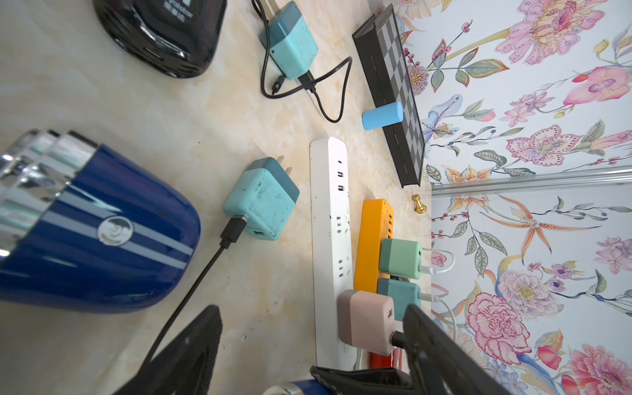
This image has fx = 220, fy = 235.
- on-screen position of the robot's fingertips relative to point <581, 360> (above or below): Above.
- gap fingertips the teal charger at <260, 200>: 0.079 metres.
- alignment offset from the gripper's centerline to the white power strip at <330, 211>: Right by 0.017 metres; down by 0.028 metres.
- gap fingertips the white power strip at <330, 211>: 0.131 metres.
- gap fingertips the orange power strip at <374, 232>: 0.231 metres.
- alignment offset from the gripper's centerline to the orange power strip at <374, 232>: Right by 0.086 metres; down by 0.098 metres.
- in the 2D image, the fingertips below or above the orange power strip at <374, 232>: Below.
